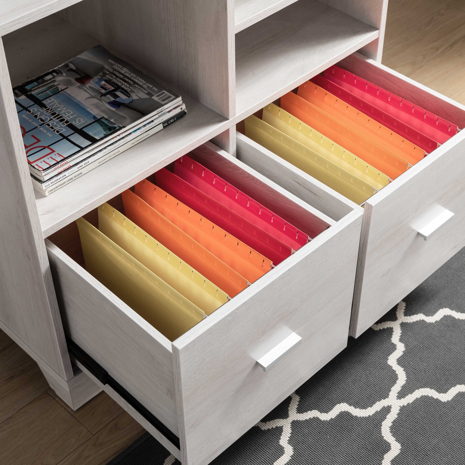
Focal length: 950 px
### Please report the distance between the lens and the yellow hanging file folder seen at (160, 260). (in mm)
I'd say 1420 millimetres.

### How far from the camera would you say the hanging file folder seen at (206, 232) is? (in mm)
1468 millimetres.

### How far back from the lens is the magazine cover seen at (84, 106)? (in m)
Approximately 1.504 metres.

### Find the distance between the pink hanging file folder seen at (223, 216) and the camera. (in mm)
1498 millimetres.

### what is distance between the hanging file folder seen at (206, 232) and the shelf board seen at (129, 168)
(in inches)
I get 6.1 inches.

